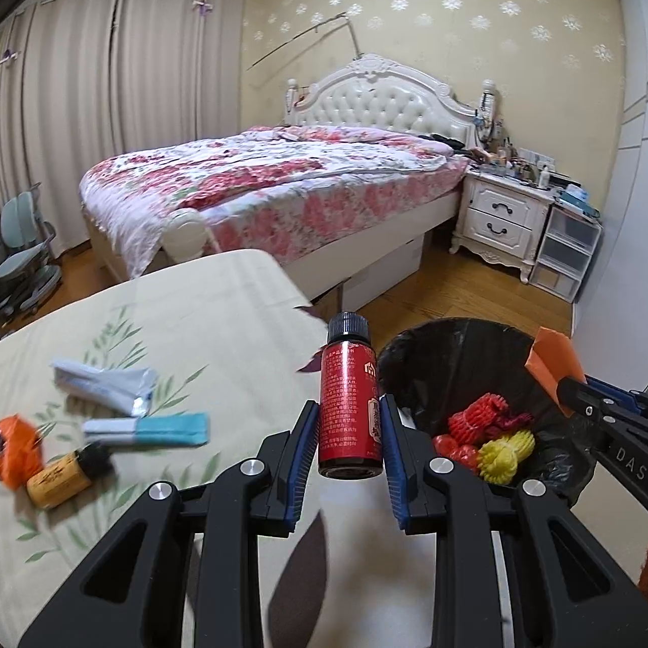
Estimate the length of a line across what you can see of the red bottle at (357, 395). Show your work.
Real span ≈ 2.1 cm
Edges: (320, 395), (377, 395)
Apparent span = 377 − 320 = 57 px
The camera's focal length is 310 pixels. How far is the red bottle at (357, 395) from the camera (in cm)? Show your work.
Depth = focal length × real span / apparent span = 310 × 2.1 / 57 = 11.4 cm
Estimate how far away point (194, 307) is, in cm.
27.1
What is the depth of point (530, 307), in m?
1.445
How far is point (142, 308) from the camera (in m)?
0.266
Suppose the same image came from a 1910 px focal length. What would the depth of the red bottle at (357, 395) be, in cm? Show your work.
Depth = focal length × real span / apparent span = 1910 × 2.1 / 57 = 70.4 cm
